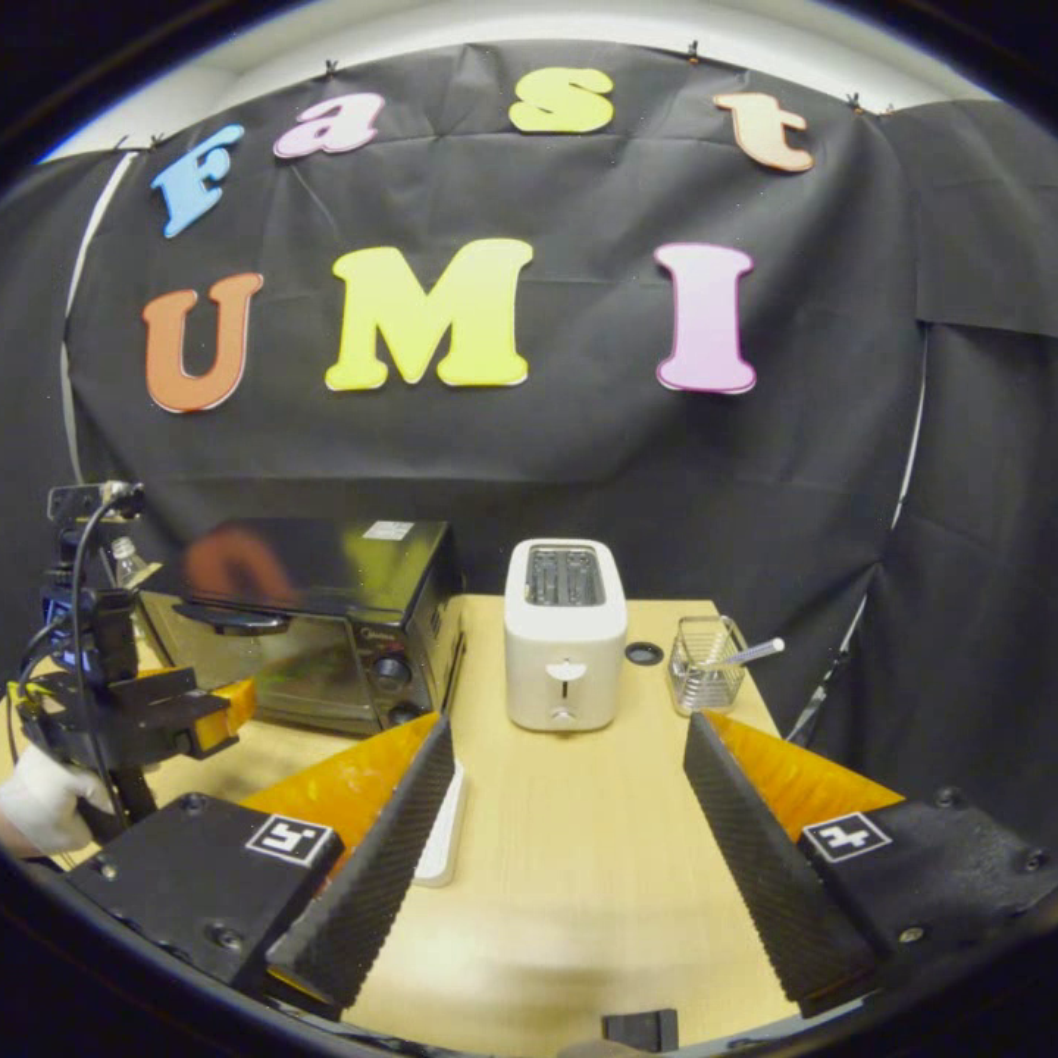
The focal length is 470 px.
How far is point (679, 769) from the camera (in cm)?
40.1
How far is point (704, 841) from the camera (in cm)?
31.6
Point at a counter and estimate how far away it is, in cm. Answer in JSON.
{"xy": [575, 823], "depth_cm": 34.3}
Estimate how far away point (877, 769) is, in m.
0.642
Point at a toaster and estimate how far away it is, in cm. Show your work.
Position in the image: (563, 632)
Endpoints: (506, 635), (626, 635)
Span in pixels = 626 − 506 = 120 px
Real span ≈ 10.7 cm
Distance = focal length × real span ÷ span in pixels = 470 × 10.7 ÷ 120 = 41.9 cm
